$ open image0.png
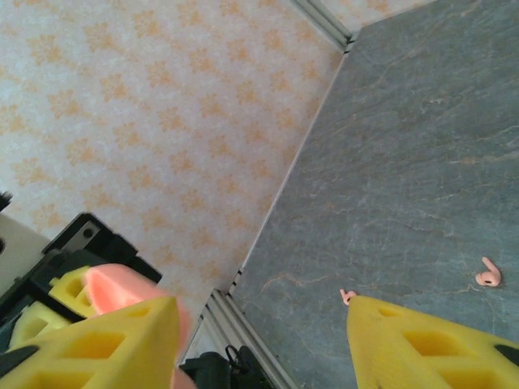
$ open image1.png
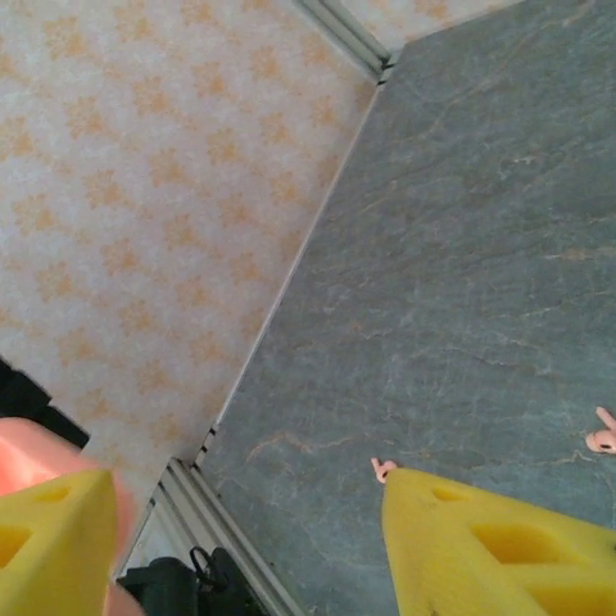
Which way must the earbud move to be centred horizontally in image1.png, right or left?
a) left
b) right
a
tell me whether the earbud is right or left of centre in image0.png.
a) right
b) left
a
